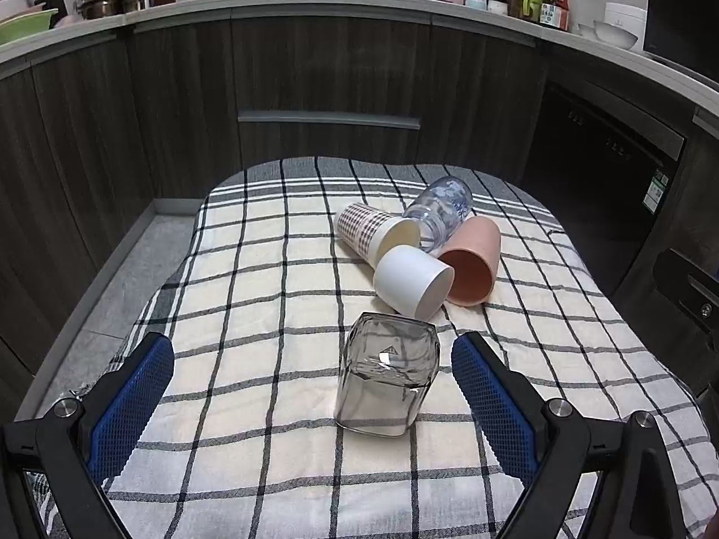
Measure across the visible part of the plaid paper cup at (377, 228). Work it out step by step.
Real span ≈ 5.9 cm
Opposite edges: (368, 261), (383, 211)
Span in the image = √((383 − 368)² + (261 − 211)²) = 52 px
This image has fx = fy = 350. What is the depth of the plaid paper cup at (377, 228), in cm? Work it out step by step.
Distance from the camera = focal length × real span ÷ span in the image = 350 × 5.9 ÷ 52 = 39.7 cm
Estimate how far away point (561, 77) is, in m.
0.739
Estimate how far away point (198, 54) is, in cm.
93.5
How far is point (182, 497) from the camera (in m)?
0.192
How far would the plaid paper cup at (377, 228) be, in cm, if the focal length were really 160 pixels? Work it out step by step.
Distance from the camera = focal length × real span ÷ span in the image = 160 × 5.9 ÷ 52 = 18.2 cm
